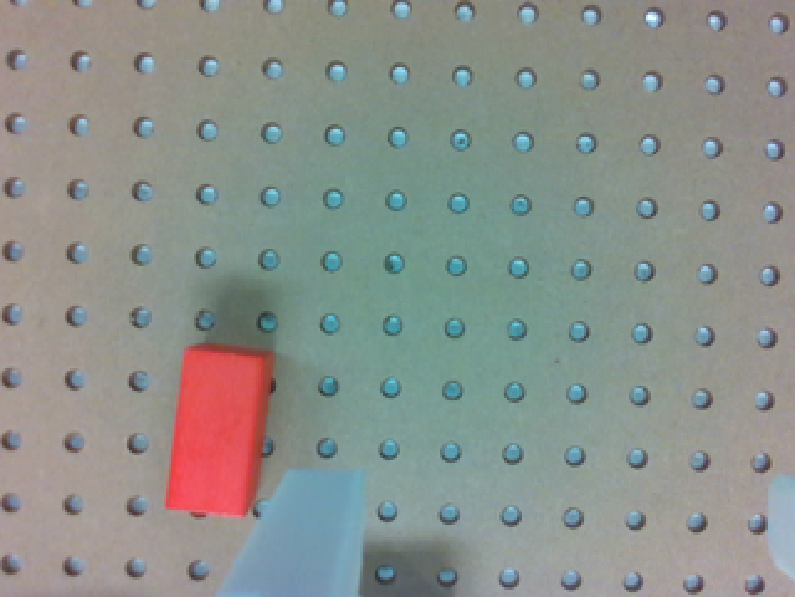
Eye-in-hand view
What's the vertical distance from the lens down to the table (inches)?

12.0 inches.

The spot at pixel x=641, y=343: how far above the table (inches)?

0.0 inches.

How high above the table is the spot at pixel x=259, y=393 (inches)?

1.1 inches.

